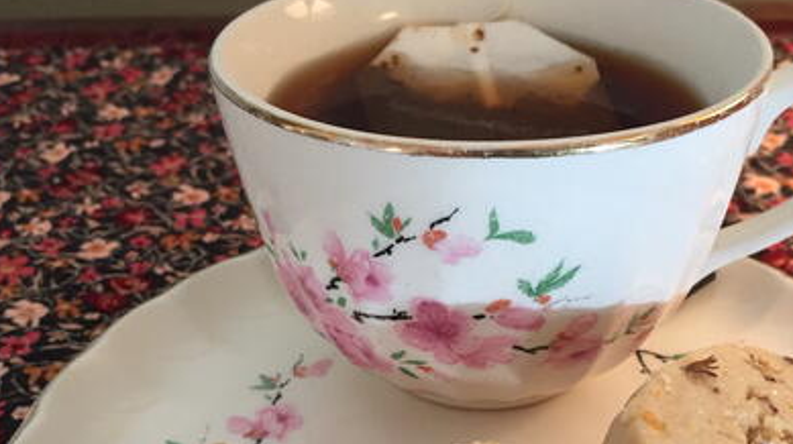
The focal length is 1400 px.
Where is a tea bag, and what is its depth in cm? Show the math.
Location: (484, 84)
Edge pixels: (359, 78), (606, 92)
Size in pixels = √((606 − 359)² + (92 − 78)²) = 247 px
True size ≈ 4.2 cm
Depth = focal length × true size / size in pixels = 1400 × 4.2 / 247 = 23.8 cm
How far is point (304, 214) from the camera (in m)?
0.201
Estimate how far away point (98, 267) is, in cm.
28.4
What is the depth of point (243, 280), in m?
0.260
